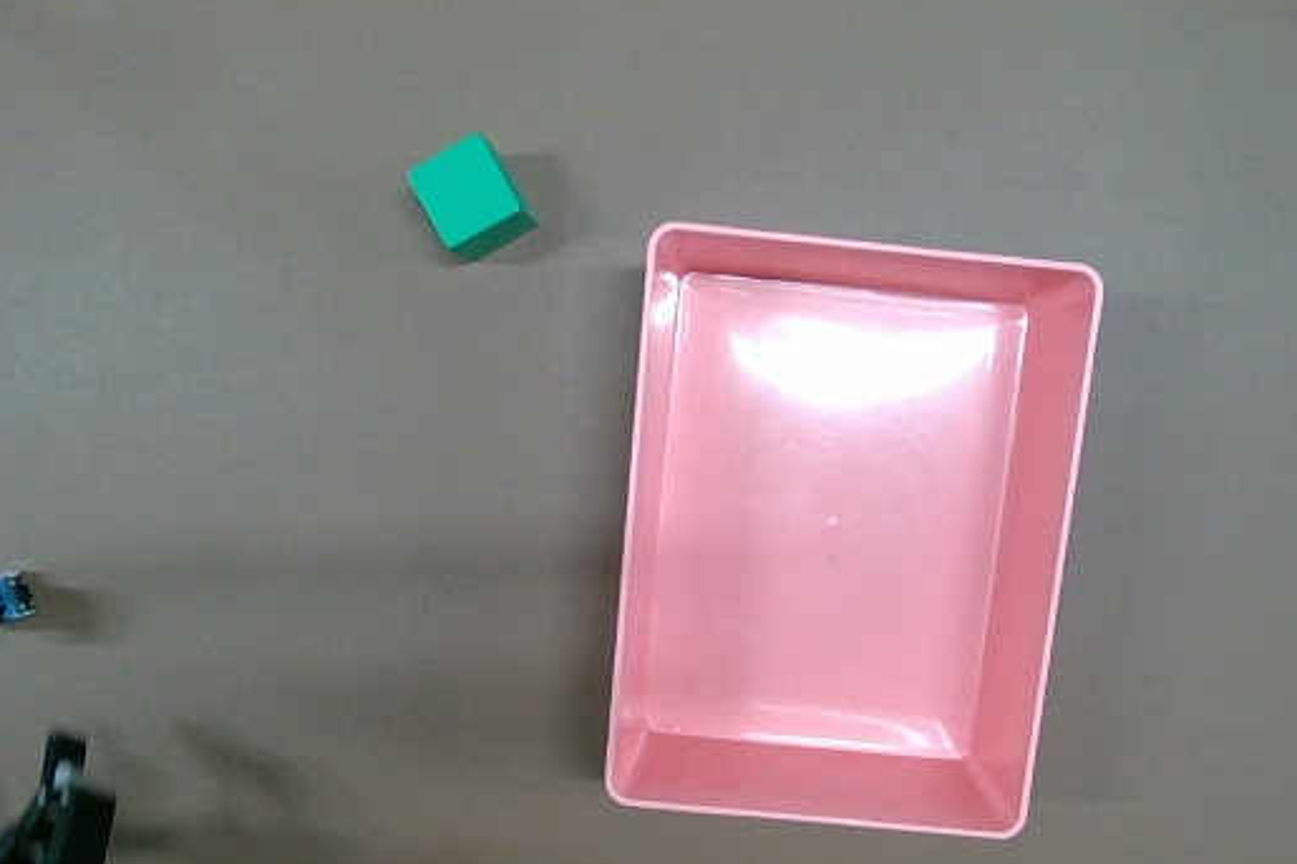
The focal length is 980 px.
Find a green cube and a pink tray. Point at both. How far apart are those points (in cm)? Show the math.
Green cube: at (464, 187), depth ≈ 55.8 cm
Pink tray: at (860, 414), depth ≈ 62.5 cm
Offset across the image ≈ 26.4 cm
Depth offset = 62.5 - 55.8 = 6.7 cm
Straight-line distance = sqrt(offset across the image^2 + depth offset^2) = sqrt(26.4^2 + 6.7^2) = 27.2 cm
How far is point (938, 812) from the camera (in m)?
0.584
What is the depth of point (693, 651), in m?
0.650
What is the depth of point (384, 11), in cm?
58.8
